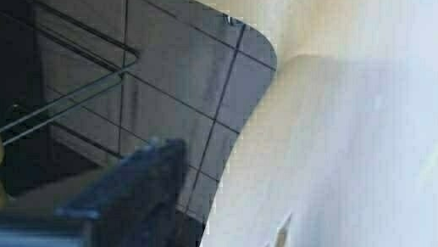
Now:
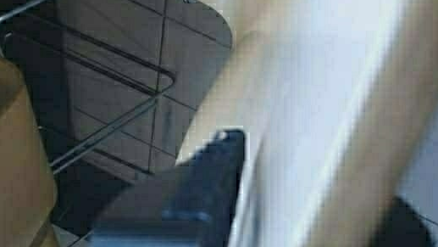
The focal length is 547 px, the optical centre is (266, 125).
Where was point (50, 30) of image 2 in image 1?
[20, 3]
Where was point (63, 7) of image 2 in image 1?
out of view
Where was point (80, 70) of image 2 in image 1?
[49, 45]
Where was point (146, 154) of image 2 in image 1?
[113, 135]
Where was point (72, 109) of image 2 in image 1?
[43, 87]
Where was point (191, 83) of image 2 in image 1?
[155, 62]
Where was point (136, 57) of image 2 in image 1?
[102, 33]
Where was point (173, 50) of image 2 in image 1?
[136, 26]
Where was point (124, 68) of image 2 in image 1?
[91, 44]
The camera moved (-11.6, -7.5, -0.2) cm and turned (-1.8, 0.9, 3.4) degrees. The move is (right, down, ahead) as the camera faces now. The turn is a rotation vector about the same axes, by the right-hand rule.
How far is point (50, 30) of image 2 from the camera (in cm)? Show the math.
In image 1: (20, 3)
Lens distortion: small
Corrected for the turn = (20, 3) rotated by (1.8, -0.9, -3.4) degrees = (0, -1)
Disparity in x = 0 - 50 = -50 px
Pixels from centre = 0 - 266 = -266 px
Depth = (focal length * move right - pixels from centre * move ahead) / disparity = (547 * (-11.6) - (-266) * (-0.2)) / (-50) = (-6345.2 - 53.2) / (-50) = -6398.4 / (-50) = 128.0 cm
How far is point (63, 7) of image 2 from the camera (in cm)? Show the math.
In image 1: out of view, so can't triangulate
Depth ≈ 122.1 cm
